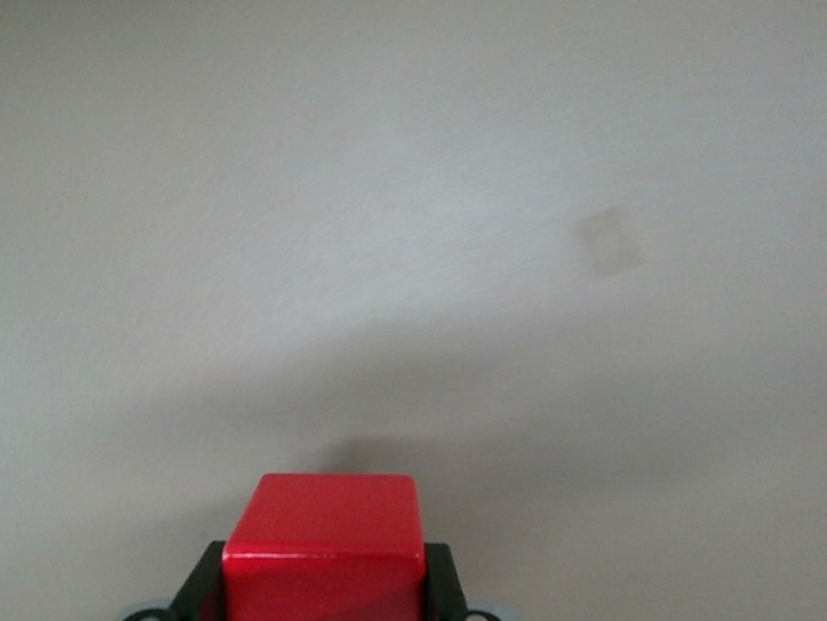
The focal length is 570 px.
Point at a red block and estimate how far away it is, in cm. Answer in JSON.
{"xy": [324, 567], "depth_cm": 13.5}
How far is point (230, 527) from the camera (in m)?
0.273
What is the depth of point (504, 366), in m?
0.263
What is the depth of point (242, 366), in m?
0.266
